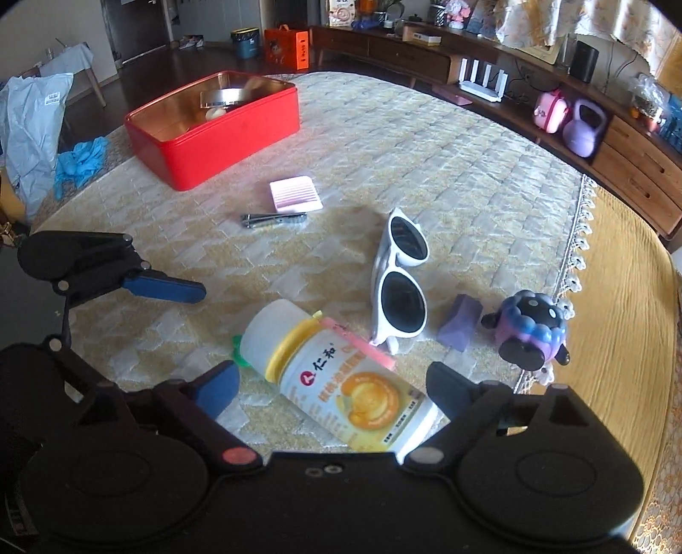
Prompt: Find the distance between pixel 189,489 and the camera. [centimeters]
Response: 4.3 centimeters

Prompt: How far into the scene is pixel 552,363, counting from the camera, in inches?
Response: 7.4 inches

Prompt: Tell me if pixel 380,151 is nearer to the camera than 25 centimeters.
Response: no

